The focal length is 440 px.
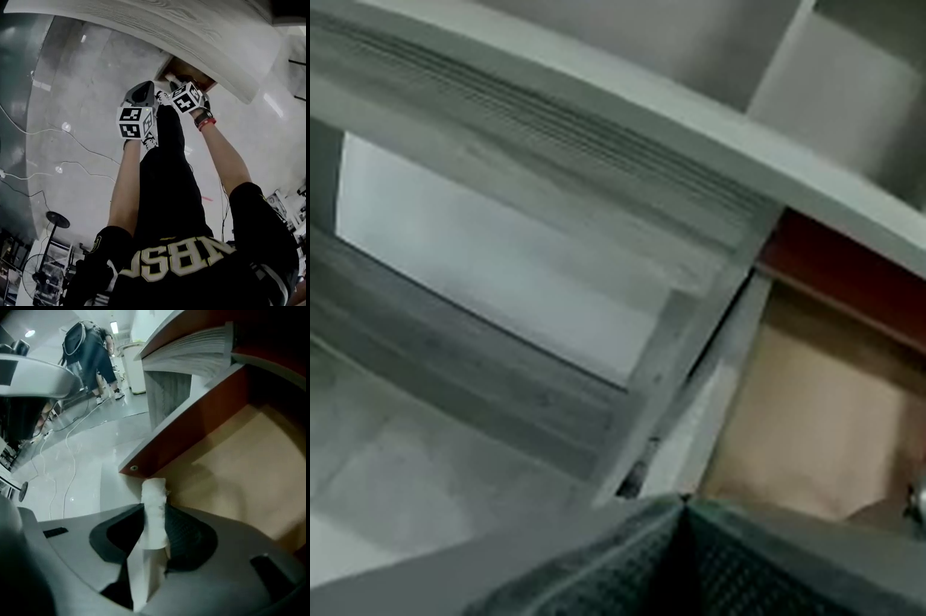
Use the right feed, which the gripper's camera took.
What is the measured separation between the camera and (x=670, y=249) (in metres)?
0.227

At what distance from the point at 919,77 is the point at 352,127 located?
607mm

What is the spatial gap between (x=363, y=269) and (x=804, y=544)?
680 millimetres

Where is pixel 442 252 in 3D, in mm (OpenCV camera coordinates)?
(-295, -91, 723)

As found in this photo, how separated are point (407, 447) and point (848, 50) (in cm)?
91.5

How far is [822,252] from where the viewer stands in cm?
21.1

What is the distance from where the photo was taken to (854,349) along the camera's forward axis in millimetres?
286

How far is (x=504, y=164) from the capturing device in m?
0.224

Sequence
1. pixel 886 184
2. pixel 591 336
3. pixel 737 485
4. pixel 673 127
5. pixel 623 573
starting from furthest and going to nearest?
pixel 591 336
pixel 886 184
pixel 737 485
pixel 673 127
pixel 623 573

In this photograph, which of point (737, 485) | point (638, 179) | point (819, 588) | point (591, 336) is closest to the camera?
point (819, 588)

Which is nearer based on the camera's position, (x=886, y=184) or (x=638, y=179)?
(x=638, y=179)

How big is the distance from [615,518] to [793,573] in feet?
0.143

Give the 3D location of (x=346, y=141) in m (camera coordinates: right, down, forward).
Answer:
(-0.447, -0.263, 0.643)

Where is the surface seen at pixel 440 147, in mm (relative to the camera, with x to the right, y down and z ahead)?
(-100, -87, 229)

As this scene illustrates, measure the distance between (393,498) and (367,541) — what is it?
0.083 metres

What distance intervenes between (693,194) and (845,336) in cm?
16.9

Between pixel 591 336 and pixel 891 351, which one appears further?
pixel 591 336

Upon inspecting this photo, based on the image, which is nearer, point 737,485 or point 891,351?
point 737,485

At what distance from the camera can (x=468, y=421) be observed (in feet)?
1.709

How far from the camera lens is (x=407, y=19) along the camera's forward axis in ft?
0.519

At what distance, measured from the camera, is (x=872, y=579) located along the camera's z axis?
0.063 m

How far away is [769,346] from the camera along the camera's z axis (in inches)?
10.84

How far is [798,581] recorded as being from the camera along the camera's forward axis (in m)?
0.067
